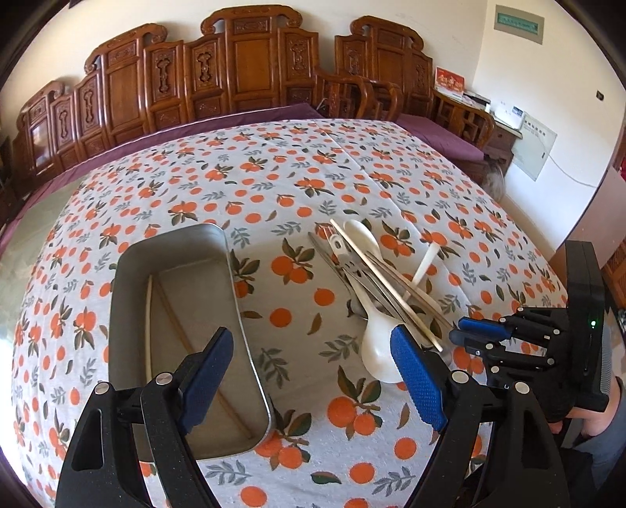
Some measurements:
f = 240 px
The point at 244,295 and the point at 450,395: which one is nearer to the camera? Answer in a sentence.
Answer:
The nearer to the camera, of the point at 244,295 and the point at 450,395, is the point at 450,395.
I'd like the distance from the camera to the point at 252,147. Answer in a sentence.
Answer:
Along the camera's viewing axis, the point at 252,147 is 0.462m out.
The point at 510,197 and the point at 305,432: which is further from the camera? Answer in a sentence.
Answer:
Comparing how far the point at 510,197 and the point at 305,432 are from the camera, the farther is the point at 510,197.
What's the camera's distance to the point at 125,296? Tell me briefly.
Answer:
The point at 125,296 is at a depth of 0.184m.
Give me the range from the camera to the point at 264,225. Answer in a sentence.
Answer:
The range from the camera to the point at 264,225 is 0.306m.
